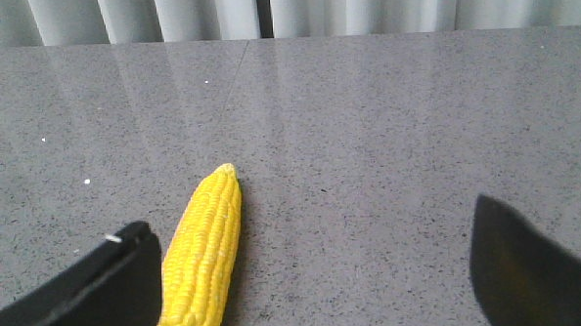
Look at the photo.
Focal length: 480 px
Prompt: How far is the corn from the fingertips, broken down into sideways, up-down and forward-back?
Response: 7.7 centimeters to the left, 12.7 centimeters down, 16.6 centimeters forward

